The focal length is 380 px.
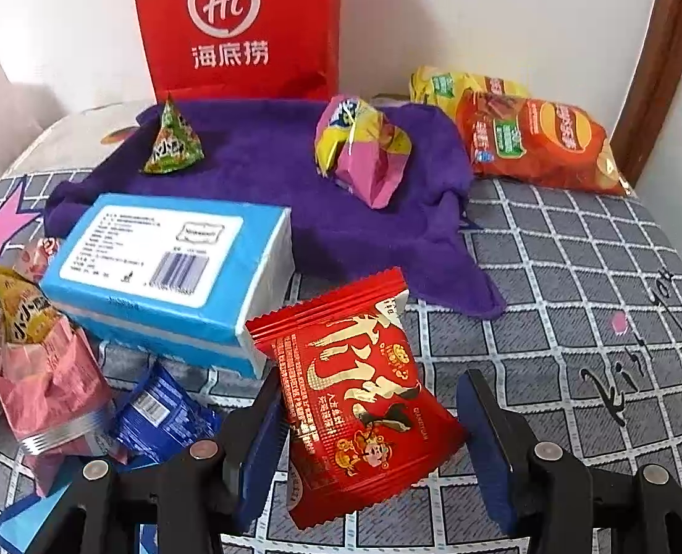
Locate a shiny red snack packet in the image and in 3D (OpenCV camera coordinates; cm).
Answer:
(363, 398), at (0.6, 3.2, 9.8)

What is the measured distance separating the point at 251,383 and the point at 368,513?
0.319 feet

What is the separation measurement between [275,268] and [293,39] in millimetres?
279

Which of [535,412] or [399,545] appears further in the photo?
[535,412]

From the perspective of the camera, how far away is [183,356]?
209mm

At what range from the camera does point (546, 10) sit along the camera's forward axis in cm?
37.0

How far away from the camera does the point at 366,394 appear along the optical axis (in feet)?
0.32

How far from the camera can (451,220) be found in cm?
25.3

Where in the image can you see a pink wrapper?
[48,385]

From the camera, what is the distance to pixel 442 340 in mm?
230

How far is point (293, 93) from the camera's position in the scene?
395 millimetres

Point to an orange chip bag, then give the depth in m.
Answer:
(542, 144), 0.325 m

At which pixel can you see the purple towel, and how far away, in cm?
[307,206], 31.0 cm

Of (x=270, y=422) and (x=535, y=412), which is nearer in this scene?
(x=270, y=422)

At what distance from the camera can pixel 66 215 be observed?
270 mm

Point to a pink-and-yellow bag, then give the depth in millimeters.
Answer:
[363, 151], 295 millimeters

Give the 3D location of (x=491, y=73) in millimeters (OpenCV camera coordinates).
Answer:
(209, -294, 459)

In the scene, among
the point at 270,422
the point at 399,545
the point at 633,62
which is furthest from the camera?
the point at 633,62

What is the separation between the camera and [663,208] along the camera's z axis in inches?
16.60

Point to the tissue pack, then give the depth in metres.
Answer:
(172, 268), 0.193 metres

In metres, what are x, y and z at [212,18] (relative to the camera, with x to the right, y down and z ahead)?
(-0.146, -0.277, 0.324)

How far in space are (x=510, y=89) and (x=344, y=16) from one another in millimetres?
238

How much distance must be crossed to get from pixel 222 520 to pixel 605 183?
42.6cm
